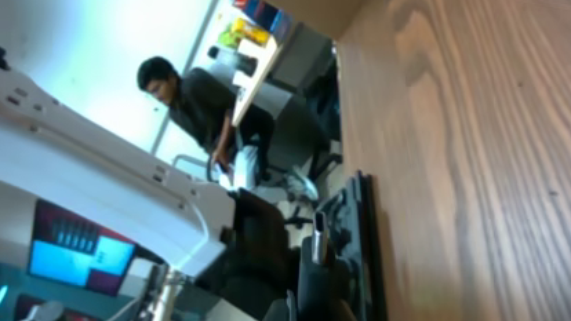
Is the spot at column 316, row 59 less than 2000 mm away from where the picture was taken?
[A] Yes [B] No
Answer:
B
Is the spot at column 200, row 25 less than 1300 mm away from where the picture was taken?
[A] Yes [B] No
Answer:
B
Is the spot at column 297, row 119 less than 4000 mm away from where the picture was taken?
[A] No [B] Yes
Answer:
B
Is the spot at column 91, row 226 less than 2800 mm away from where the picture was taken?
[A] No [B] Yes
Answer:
B
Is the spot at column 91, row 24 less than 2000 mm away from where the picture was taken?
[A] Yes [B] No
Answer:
B
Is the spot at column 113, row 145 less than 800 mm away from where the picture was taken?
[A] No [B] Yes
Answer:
B
